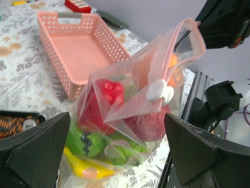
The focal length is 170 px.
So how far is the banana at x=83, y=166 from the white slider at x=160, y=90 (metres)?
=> 0.184 m.
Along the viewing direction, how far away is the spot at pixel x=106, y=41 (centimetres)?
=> 58.0 cm.
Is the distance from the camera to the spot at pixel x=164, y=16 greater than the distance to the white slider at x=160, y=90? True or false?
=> True.
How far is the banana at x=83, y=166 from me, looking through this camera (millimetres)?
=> 248 mm.
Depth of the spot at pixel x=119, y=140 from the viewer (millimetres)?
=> 209 mm.
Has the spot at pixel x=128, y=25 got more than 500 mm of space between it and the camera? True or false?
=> True.
